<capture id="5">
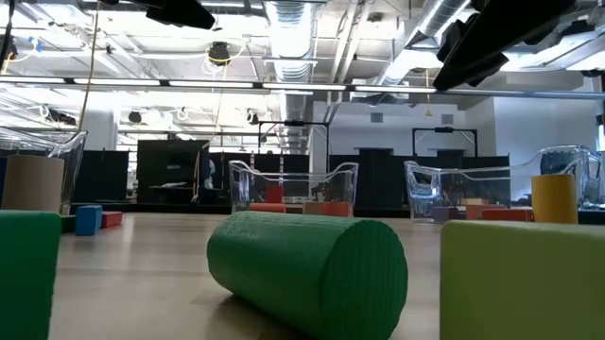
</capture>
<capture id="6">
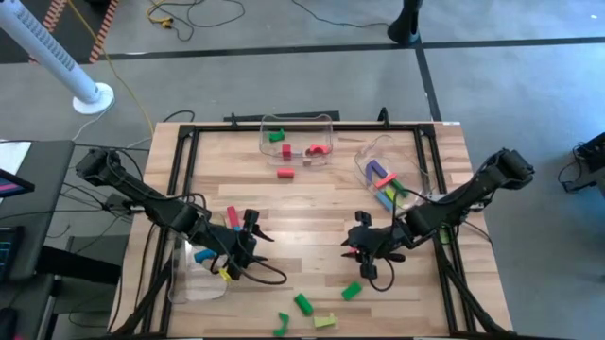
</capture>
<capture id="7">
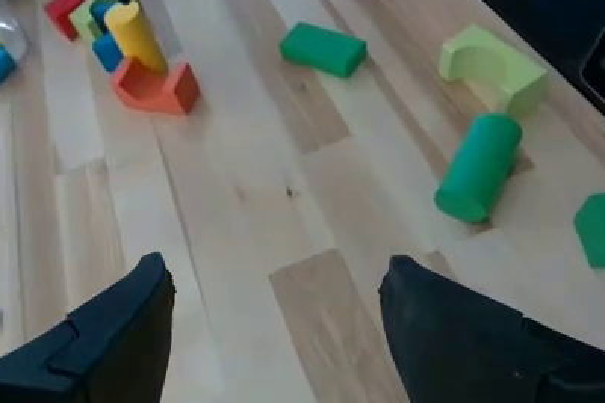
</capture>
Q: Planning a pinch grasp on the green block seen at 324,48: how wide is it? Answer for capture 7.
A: 3.5 cm
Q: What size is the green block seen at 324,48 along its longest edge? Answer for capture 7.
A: 6.4 cm
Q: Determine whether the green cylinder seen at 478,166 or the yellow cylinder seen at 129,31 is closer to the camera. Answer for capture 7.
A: the green cylinder
